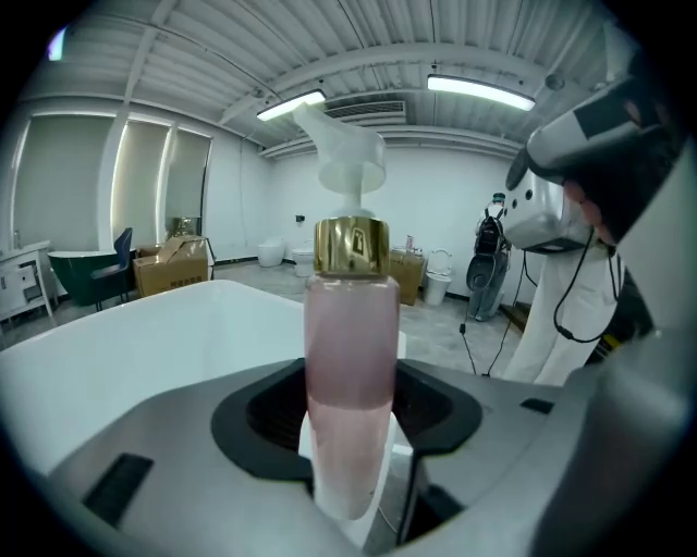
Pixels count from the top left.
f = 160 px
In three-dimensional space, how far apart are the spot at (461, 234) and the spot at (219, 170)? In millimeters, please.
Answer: Best guess: 4680 mm.
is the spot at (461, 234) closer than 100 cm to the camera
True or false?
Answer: False
